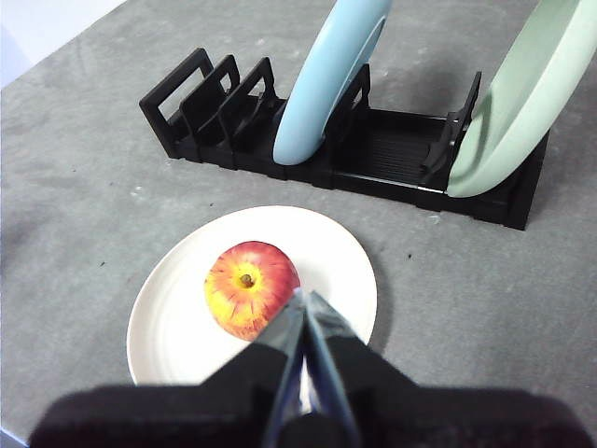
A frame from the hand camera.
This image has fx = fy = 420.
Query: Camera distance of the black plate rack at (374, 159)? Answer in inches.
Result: It's 17.2 inches away.
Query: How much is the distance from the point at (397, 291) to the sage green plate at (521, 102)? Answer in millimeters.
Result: Just about 164 millimeters.
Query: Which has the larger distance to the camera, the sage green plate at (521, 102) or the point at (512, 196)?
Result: My answer is the point at (512, 196).
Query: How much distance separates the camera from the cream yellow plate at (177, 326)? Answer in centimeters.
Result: Maybe 34.8 centimeters.
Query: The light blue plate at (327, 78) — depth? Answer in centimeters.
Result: Roughly 30.4 centimeters from the viewpoint.
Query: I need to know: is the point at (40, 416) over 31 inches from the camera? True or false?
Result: false
